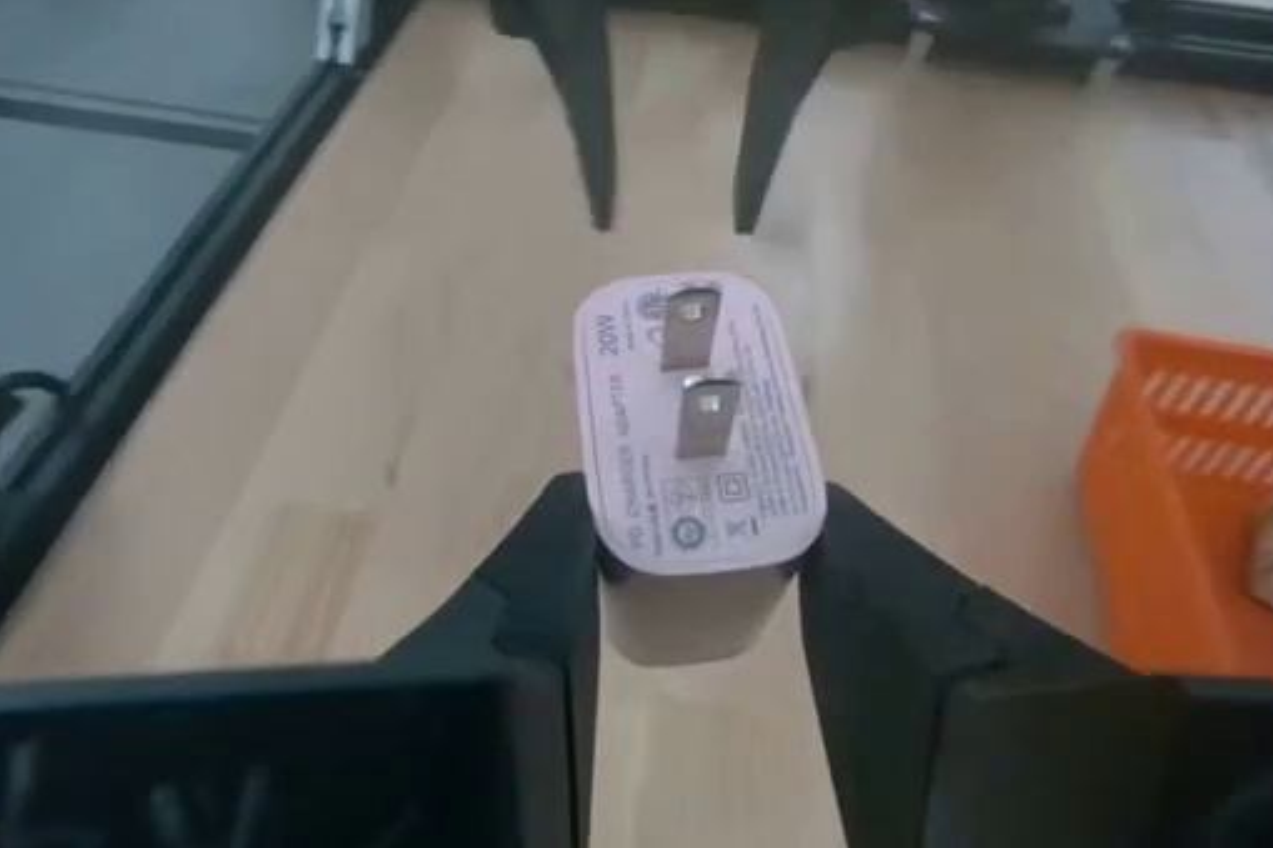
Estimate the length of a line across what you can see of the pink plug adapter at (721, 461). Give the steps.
True size ≈ 2.7 cm
Edge pixels: (588, 481), (814, 448)
Apparent size = √((814 - 588)² + (481 - 448)²) = 228 px
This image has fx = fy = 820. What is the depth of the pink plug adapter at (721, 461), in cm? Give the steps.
Distance = focal length · true size / apparent size = 820 · 2.7 / 228 = 9.7 cm
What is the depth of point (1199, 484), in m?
0.28
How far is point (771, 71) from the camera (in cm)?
16.4
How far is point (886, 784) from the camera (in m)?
0.08
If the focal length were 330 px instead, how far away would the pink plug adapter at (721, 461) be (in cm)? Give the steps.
Distance = focal length · true size / apparent size = 330 · 2.7 / 228 = 3.9 cm
